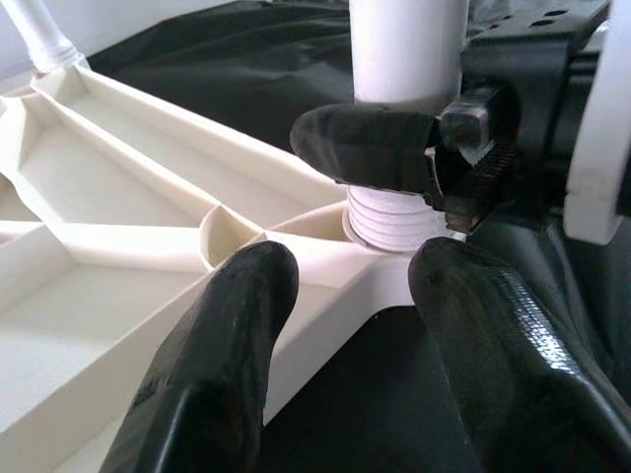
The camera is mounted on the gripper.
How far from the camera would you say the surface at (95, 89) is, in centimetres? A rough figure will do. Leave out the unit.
34
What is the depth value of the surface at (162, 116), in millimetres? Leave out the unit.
270
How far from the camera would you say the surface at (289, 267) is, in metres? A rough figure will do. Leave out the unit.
0.10
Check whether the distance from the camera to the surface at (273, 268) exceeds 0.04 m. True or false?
true
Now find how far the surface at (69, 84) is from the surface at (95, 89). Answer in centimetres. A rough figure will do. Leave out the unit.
3
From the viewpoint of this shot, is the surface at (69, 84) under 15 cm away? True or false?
false
